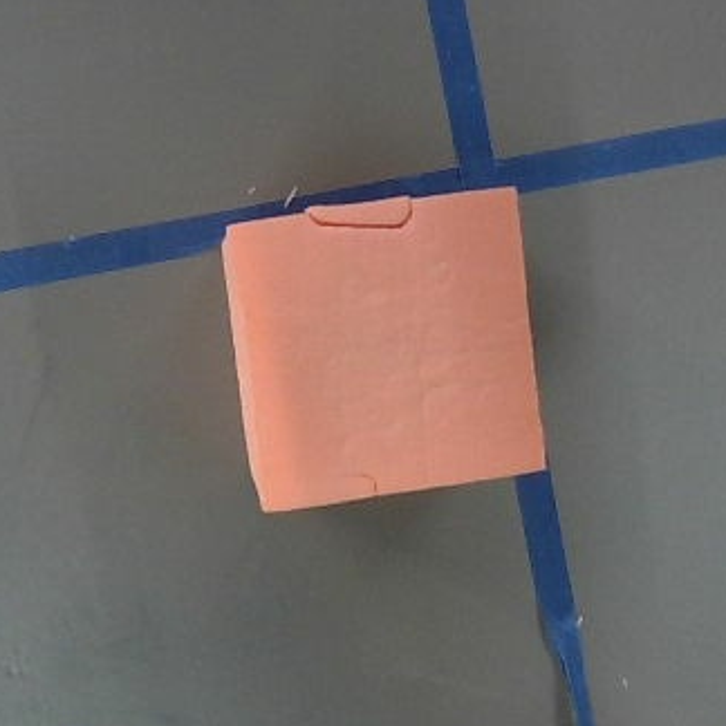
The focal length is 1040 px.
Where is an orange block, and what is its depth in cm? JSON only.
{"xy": [377, 310], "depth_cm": 21.2}
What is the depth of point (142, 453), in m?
0.269
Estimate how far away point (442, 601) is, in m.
0.279
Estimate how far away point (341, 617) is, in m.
0.277
